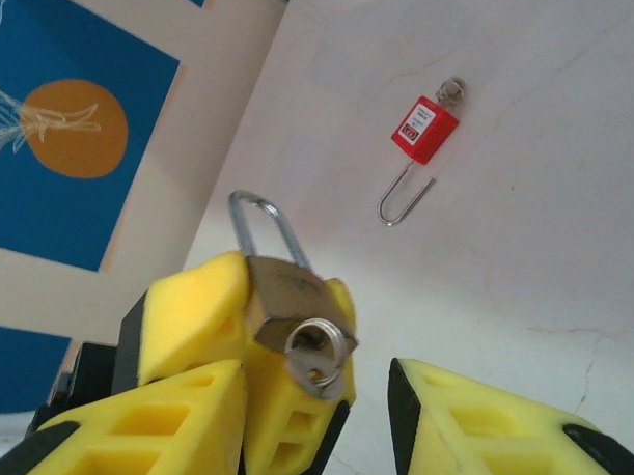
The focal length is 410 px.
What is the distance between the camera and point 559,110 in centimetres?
26.5

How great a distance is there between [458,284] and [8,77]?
0.714 meters

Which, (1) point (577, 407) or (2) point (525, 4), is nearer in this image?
(1) point (577, 407)

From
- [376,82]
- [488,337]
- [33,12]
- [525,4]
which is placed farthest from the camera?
[33,12]

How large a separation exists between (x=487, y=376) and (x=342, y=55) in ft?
1.411

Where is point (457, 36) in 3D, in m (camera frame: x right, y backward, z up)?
(0.126, -0.364, 0.181)

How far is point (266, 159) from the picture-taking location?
0.612m

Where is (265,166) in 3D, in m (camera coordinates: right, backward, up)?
(-0.077, -0.607, 0.106)

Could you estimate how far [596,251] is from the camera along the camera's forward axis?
0.222 m

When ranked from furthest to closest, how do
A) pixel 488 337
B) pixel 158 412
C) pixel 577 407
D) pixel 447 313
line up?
pixel 447 313 → pixel 488 337 → pixel 577 407 → pixel 158 412

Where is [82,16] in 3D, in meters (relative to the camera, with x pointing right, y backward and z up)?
(-0.380, -0.648, 0.359)

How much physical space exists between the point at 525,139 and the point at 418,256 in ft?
0.366

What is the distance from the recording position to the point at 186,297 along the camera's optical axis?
0.110 meters

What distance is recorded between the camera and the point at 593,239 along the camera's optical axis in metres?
0.225

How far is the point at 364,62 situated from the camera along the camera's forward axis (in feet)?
1.565

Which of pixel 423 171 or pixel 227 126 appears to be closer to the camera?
pixel 423 171

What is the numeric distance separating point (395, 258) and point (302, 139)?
0.264 metres

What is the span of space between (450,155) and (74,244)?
0.641m

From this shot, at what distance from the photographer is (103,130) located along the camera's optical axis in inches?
27.04

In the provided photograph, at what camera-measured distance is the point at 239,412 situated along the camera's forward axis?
0.291 feet

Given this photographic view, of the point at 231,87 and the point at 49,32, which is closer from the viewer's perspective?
the point at 49,32

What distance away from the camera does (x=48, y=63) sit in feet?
2.081

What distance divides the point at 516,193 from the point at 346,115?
0.249m
